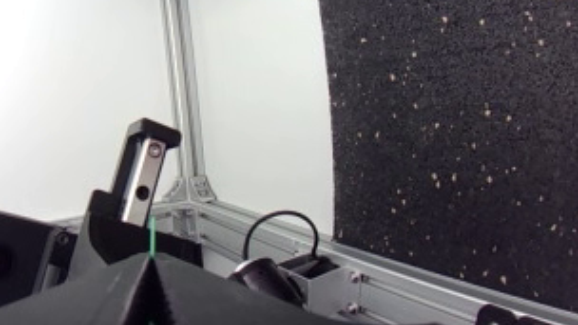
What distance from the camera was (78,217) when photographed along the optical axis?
0.68 meters

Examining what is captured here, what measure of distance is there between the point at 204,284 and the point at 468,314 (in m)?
0.36

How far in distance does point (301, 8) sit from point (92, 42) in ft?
1.27

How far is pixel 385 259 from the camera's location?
46.9cm

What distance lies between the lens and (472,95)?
36.5cm

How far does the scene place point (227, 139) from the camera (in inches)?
28.36

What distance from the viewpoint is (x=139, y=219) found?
0.581 feet

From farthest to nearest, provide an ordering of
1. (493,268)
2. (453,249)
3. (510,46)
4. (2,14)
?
(2,14) → (453,249) → (493,268) → (510,46)

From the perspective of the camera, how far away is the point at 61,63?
0.64 m

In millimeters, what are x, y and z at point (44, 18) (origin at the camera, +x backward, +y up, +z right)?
(-616, 250, -401)

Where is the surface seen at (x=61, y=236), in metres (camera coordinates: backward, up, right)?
(-0.170, -0.034, -0.098)

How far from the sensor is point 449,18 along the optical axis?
36.6 cm

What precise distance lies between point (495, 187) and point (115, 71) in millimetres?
631

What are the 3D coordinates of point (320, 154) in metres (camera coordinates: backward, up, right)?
(-0.550, 0.009, 0.040)

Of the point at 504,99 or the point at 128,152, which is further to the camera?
the point at 504,99

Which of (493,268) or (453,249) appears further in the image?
(453,249)

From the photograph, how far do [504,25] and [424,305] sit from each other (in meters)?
0.27

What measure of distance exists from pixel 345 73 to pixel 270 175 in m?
0.22

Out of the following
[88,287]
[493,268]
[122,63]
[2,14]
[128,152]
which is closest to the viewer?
[88,287]

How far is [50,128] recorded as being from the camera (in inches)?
25.26

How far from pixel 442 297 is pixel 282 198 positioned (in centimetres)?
29.6

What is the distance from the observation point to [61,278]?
16.4 centimetres

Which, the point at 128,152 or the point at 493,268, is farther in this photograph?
the point at 493,268
